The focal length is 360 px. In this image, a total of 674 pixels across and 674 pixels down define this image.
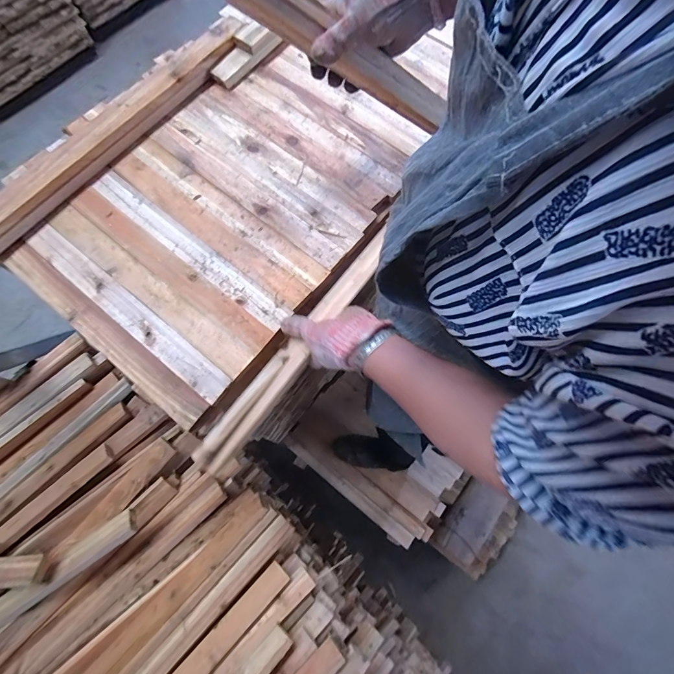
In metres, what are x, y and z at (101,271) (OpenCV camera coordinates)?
(-0.341, -0.094, 0.527)

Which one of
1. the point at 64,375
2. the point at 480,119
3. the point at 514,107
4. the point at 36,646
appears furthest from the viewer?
the point at 64,375

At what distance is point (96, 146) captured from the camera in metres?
0.557

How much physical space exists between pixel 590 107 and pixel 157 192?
607 mm

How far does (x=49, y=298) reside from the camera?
511mm

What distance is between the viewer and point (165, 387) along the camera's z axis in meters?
0.476

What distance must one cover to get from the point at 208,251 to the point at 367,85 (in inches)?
12.34

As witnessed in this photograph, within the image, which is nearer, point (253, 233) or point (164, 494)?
point (253, 233)

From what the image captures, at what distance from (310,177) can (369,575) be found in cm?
175.7

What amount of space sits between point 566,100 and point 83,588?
917mm

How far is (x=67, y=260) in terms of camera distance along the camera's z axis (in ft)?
1.734

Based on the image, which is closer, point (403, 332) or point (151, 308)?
point (403, 332)

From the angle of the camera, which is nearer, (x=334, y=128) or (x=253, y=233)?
(x=253, y=233)

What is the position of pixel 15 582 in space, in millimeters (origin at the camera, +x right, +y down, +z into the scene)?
(-510, 389, 577)

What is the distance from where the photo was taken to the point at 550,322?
161mm

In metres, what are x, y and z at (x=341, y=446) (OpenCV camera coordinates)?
(0.014, 0.358, 1.195)

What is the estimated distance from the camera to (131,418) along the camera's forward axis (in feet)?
2.558

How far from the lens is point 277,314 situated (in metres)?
0.516

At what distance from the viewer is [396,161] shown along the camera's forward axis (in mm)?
610

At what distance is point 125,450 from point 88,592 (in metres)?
0.245

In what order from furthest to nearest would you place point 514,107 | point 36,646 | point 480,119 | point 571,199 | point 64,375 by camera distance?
point 64,375 → point 36,646 → point 480,119 → point 514,107 → point 571,199

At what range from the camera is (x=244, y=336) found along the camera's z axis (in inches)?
19.84

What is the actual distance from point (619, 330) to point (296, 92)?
697 millimetres
